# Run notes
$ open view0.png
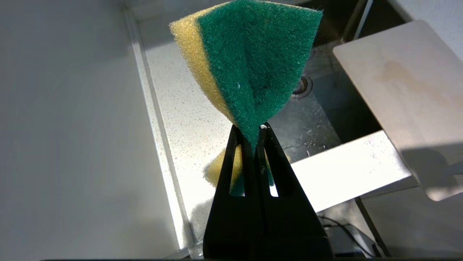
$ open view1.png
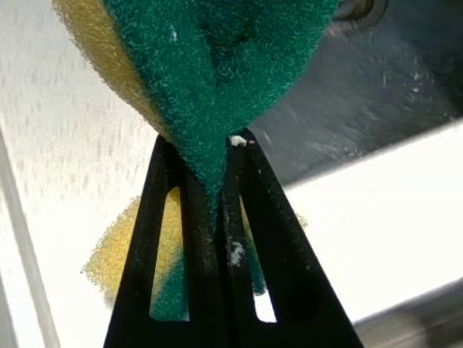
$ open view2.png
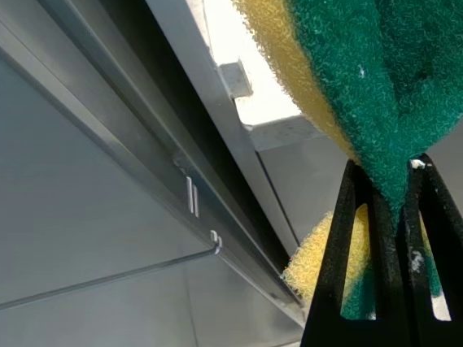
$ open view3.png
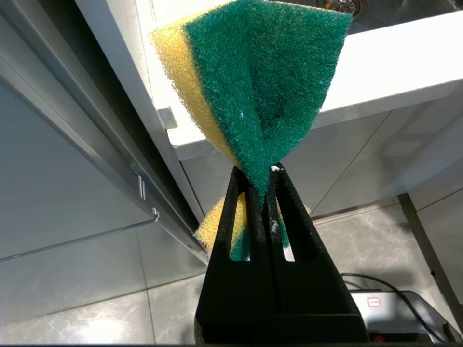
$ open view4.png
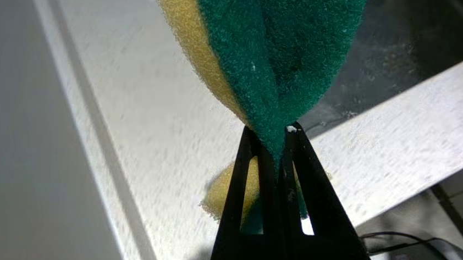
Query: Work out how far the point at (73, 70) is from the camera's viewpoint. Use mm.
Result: 395
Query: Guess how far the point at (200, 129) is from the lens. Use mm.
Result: 395
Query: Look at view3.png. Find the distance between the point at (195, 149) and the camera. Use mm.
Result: 359
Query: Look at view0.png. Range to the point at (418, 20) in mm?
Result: 561
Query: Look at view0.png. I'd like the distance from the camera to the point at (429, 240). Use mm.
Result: 782
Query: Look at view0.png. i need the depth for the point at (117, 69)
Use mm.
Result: 397
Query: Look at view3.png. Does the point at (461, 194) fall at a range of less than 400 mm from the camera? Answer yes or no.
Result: no
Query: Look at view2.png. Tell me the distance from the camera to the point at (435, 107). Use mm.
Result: 102
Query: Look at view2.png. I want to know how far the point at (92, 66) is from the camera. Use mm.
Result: 260
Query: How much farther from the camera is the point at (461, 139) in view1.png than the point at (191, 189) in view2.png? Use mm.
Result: 60
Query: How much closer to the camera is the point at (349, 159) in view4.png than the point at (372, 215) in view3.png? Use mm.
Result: 770
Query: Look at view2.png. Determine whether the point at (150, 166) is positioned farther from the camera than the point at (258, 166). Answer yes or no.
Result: no
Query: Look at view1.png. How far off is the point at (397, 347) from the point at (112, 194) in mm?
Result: 905
